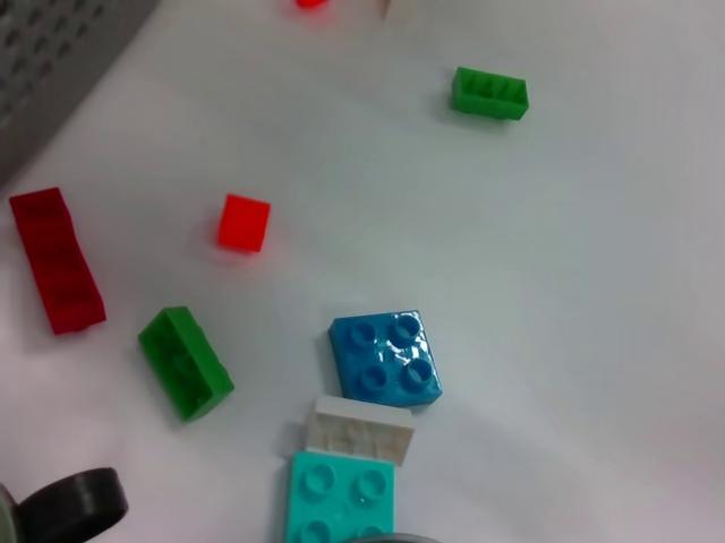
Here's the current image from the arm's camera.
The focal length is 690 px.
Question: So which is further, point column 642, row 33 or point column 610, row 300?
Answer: point column 642, row 33

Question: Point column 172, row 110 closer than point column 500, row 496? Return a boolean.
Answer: false

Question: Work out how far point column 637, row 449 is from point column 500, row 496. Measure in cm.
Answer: 5.8 centimetres

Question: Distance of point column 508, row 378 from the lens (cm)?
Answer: 24.8 centimetres

